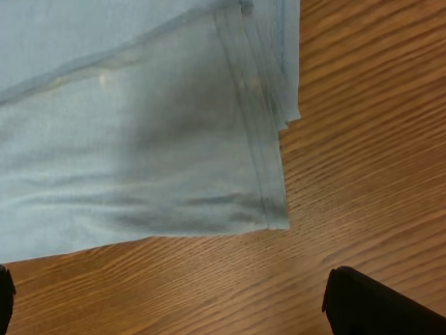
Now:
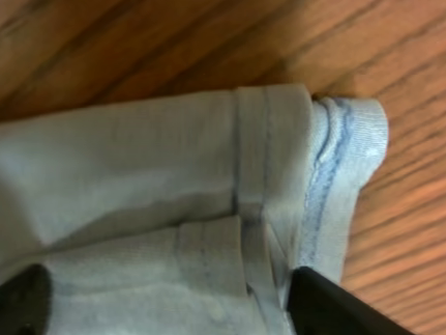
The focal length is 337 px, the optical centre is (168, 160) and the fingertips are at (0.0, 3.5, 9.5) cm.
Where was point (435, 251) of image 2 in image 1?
[342, 62]
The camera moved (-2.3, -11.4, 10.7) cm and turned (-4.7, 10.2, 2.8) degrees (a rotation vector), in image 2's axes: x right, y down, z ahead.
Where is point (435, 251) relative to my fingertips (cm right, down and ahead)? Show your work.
Match in image 1: (342, 62)
Lens distortion: small
With the camera's turn undone = (342, 62) rotated by (4.7, -10.2, -2.8) degrees = (270, 33)
Parallax in y = 33 - 251 = -218 px
Pixels from centre = 33 - 160 = -127 px
Depth = (focal length * move down - pixels from centre * move ahead) / parallax = (337 * (-11.4) - (-127) * 10.7) / (-218) = (-3841.8 - (-1358.9)) / (-218) = -2482.9 / (-218) = 11.4 cm
Right of the camera = (x - centre x) * depth / focal length = (435 - 168) * 11.4 / 337 = 9.0 cm
Down from the camera = (y - centre y) * depth / focal length = (251 - 160) * 11.4 / 337 = 3.1 cm
From the fingertips = (right, down, depth) - fingertips = (9.0, 3.1, 11.4) - (0.0, 3.5, 9.5) = (9.0, -0.4, 1.9) cm
Between the fingers? no
